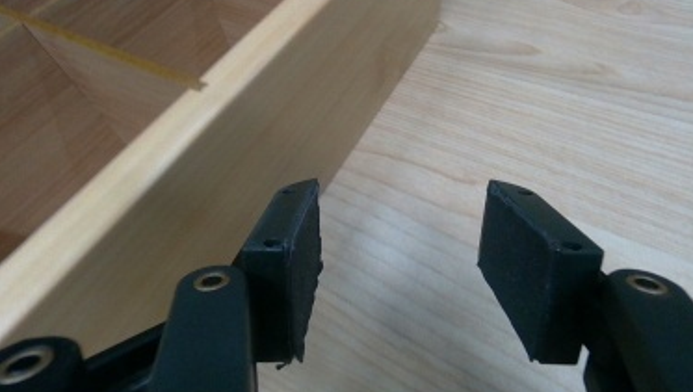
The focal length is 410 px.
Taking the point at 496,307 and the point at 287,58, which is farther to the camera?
the point at 496,307

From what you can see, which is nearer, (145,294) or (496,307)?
(145,294)

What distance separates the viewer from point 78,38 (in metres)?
0.116

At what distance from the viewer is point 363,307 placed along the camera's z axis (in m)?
0.142

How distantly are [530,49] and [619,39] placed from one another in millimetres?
48

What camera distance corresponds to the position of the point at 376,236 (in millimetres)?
157

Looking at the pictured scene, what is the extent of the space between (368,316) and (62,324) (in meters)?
0.088

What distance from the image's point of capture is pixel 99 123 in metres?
0.156

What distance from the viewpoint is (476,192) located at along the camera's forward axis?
0.536 feet

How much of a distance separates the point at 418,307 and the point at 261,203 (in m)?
0.067

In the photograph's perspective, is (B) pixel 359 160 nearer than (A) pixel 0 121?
No

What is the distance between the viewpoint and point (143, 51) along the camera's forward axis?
162mm

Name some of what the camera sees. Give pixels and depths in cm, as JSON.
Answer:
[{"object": "box wall", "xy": [249, 158], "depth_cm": 11.6}]

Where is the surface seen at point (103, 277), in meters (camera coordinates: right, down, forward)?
(-0.051, 0.017, 0.086)

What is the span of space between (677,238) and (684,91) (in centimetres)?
8.4

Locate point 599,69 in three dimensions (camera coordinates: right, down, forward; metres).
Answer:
(0.127, -0.063, 0.196)

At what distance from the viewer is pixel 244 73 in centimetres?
10.3

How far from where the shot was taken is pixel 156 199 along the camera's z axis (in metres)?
0.091
